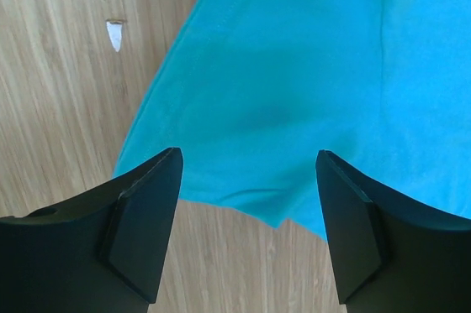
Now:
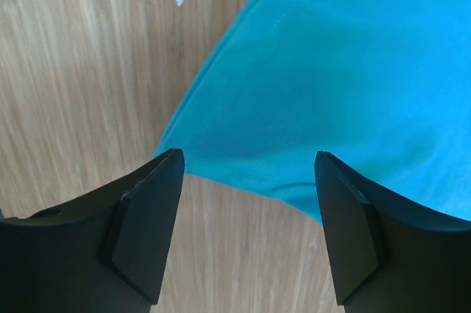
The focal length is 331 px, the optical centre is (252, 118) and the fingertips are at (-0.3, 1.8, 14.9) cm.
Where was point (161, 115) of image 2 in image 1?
[114, 142]
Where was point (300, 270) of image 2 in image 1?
[264, 274]
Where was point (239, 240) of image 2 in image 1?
[201, 250]
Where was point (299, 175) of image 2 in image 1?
[245, 183]
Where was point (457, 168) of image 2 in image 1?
[382, 162]
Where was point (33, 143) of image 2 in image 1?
[3, 178]
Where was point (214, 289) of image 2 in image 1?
[185, 301]
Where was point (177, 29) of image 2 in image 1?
[118, 70]
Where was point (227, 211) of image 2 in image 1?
[186, 224]
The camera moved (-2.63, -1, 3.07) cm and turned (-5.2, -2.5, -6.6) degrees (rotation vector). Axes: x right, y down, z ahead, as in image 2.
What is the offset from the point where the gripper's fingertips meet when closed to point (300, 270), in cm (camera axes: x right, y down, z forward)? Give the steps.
Match in image 1: (264, 274)
Lens distortion: small
Corrected for the turn = (264, 274) rotated by (5.2, 2.5, 6.6) degrees = (262, 240)
Parallax in x = 262 - 300 = -38 px
Pixels from centre = 262 - 252 = 10 px
Depth = (focal length * move right - pixels from centre * move ahead) / parallax = (331 * (-2.63) - 10 * 3.07) / (-38) = (-870.53 - 30.7) / (-38) = -901.23 / (-38) = 23.7 cm
Right of the camera = (x - centre x) * depth / focal length = (300 - 252) * 23.7 / 331 = 3.4 cm
Down from the camera = (y - centre y) * depth / focal length = (270 - 118) * 23.7 / 331 = 10.9 cm
From the fingertips = (right, down, depth) - fingertips = (3.4, 10.9, 23.7) - (-0.3, 1.8, 14.9) = (3.7, 9.1, 8.8) cm
If I closed now, would that point be between the fingertips? no
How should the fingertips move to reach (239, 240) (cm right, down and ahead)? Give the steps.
Match in image 1: (201, 250)
Lens distortion: small
Corrected for the turn = (201, 250) rotated by (5.2, 2.5, 6.6) degrees = (204, 210)
Parallax in x = 204 - 239 = -35 px
Pixels from centre = 204 - 252 = -48 px
Depth = (focal length * move right - pixels from centre * move ahead) / parallax = (331 * (-2.63) - (-48) * 3.07) / (-35) = (-870.53 - (-147.36)) / (-35) = -723.17 / (-35) = 20.7 cm
Right of the camera = (x - centre x) * depth / focal length = (239 - 252) * 20.7 / 331 = -0.8 cm
Down from the camera = (y - centre y) * depth / focal length = (240 - 118) * 20.7 / 331 = 7.6 cm
From the fingertips = (right, down, depth) - fingertips = (-0.8, 7.6, 20.7) - (-0.3, 1.8, 14.9) = (-0.5, 5.8, 5.8) cm
If I closed now, would that point be between the fingertips? no
